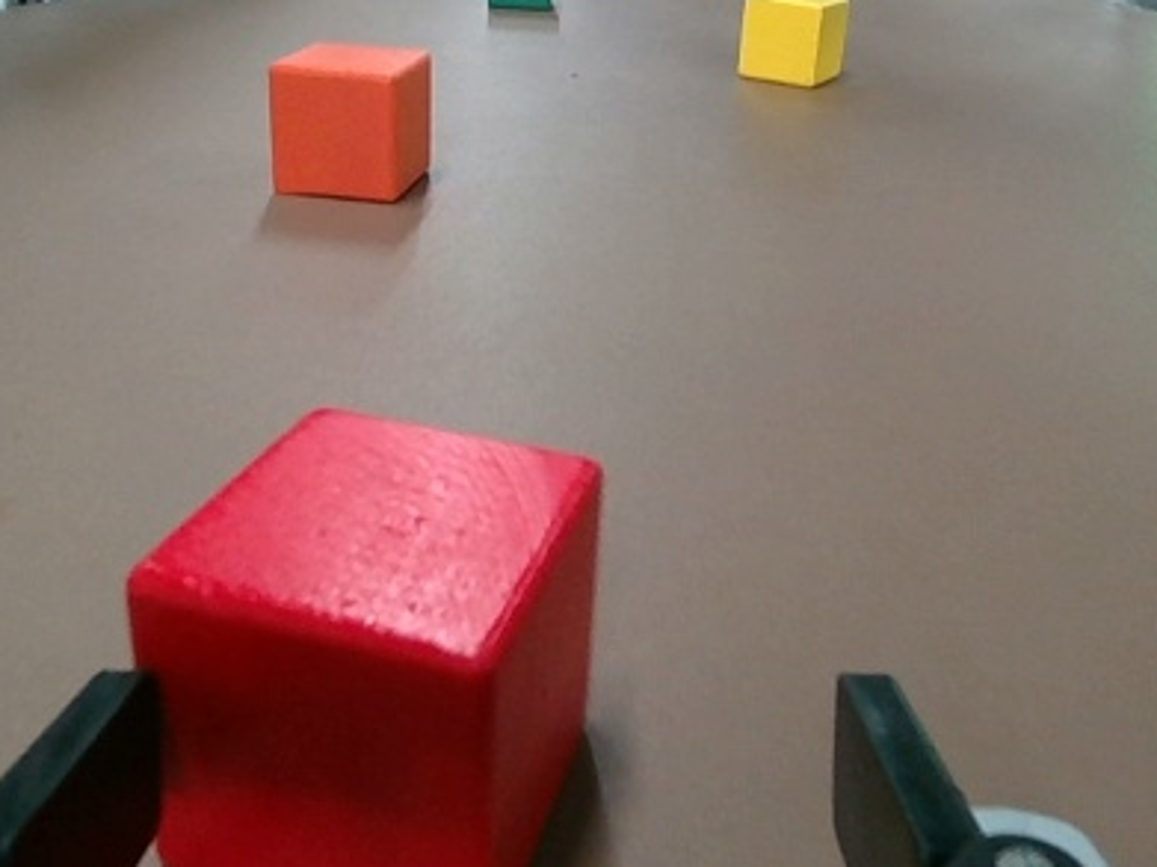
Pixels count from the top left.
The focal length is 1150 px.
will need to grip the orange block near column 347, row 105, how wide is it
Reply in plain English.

The orange block near column 347, row 105 is roughly 59 mm across.

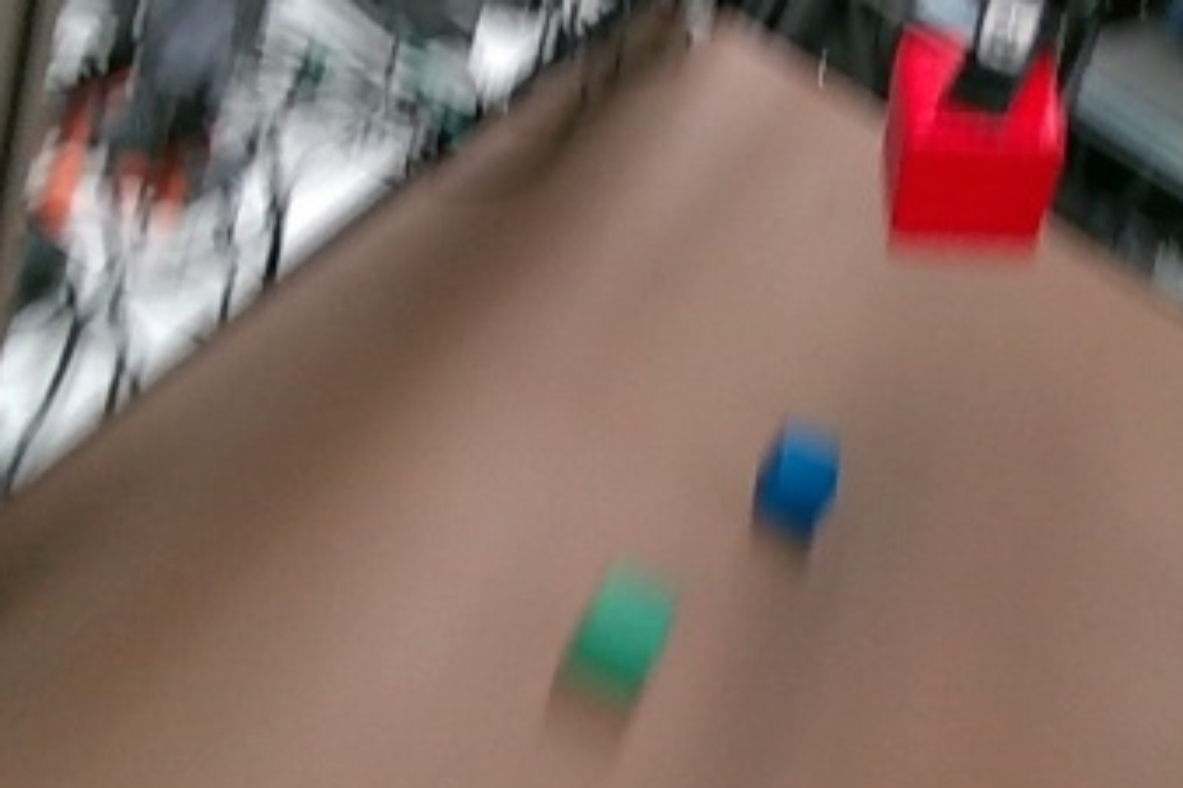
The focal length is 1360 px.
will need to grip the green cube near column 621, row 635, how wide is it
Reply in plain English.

The green cube near column 621, row 635 is roughly 53 mm across.

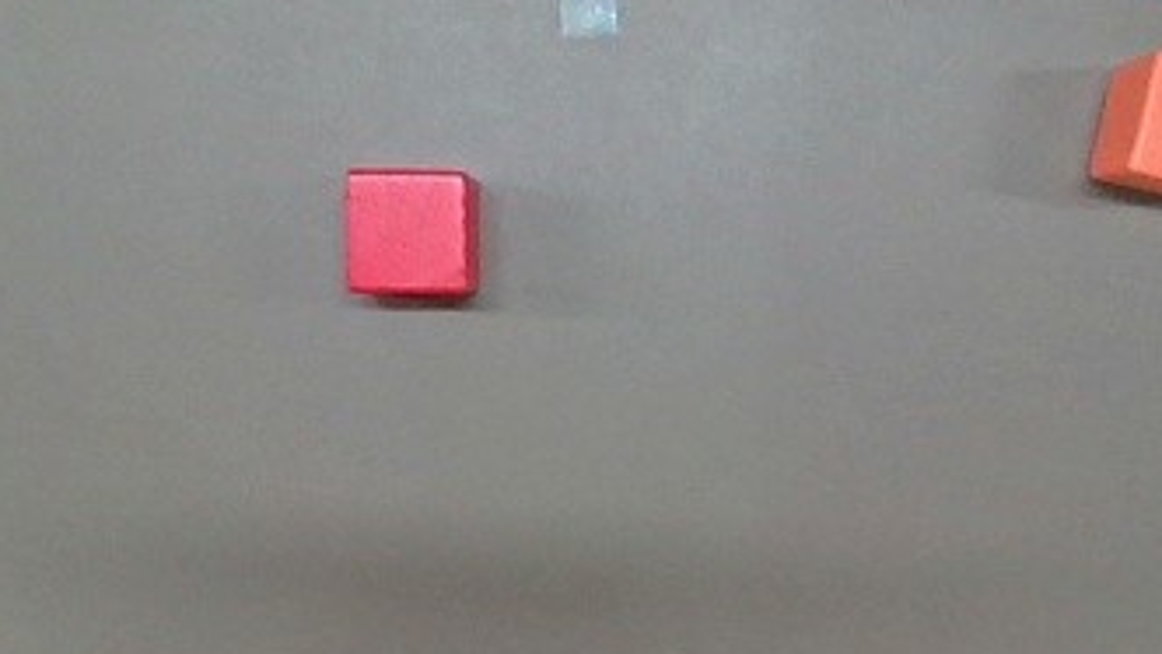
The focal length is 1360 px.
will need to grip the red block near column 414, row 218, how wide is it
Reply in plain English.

The red block near column 414, row 218 is roughly 53 mm across.

